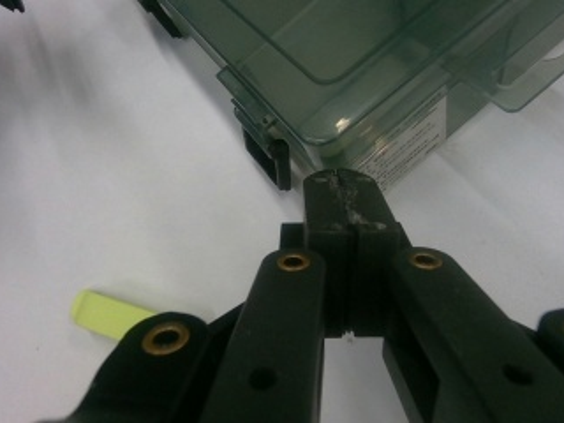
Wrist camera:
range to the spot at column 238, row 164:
0.160 meters
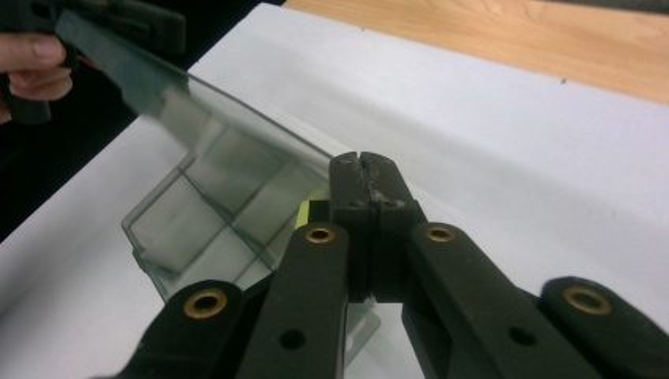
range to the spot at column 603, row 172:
0.201 meters
